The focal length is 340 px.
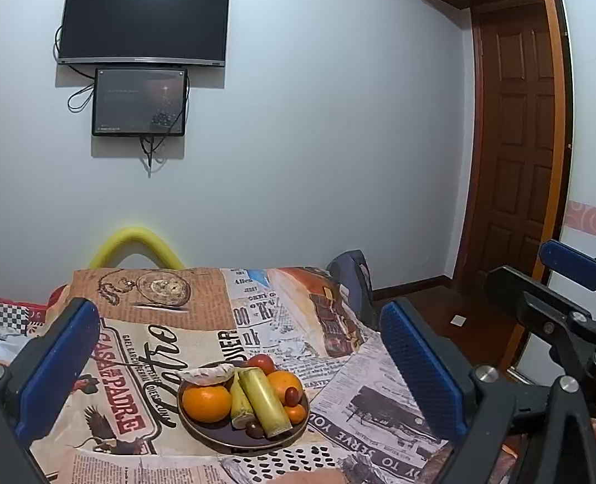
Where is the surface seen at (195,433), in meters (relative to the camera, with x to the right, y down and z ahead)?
(-0.128, 0.269, 0.403)

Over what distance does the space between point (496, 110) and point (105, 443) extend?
240.8cm

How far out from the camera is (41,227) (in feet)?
3.893

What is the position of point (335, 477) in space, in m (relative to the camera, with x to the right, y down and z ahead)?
(0.062, 0.308, 0.366)

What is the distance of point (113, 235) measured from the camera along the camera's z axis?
1.347 m

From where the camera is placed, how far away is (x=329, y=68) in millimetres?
1556

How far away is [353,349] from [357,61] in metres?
1.514

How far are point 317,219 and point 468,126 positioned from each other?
4.280ft

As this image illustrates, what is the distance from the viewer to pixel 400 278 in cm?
221.9

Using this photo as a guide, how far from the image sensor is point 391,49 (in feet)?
5.518

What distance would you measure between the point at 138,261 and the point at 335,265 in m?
0.967

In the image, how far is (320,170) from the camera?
170.1cm

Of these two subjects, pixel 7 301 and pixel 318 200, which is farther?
pixel 318 200

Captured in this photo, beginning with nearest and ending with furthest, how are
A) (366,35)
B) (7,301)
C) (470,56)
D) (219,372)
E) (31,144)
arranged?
(219,372) → (7,301) → (31,144) → (366,35) → (470,56)

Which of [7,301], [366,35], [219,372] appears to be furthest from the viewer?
[366,35]

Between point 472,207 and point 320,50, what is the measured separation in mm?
1443

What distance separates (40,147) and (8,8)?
2.306ft

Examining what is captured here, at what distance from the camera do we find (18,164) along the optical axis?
106.0 cm

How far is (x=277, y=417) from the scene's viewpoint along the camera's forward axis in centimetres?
41.2

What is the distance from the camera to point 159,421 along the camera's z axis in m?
0.395

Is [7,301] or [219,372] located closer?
[219,372]

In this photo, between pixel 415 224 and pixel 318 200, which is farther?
pixel 415 224

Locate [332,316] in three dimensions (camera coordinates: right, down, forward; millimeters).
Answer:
(81, 172, 774)
